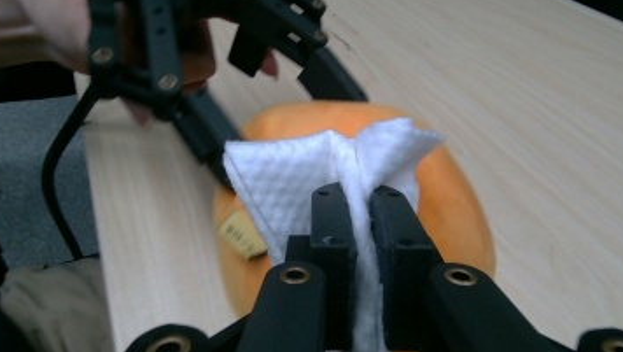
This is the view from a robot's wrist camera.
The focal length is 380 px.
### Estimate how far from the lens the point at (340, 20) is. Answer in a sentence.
Its depth is about 0.452 m.

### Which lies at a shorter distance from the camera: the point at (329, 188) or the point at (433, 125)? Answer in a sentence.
I'd say the point at (329, 188).

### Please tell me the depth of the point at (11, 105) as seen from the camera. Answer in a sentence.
Its depth is about 1.521 m.

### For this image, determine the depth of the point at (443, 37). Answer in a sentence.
I'd say 0.427 m.

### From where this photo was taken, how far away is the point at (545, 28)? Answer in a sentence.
It's 0.447 m away.

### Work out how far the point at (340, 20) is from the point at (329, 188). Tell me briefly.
Around 0.400 m.

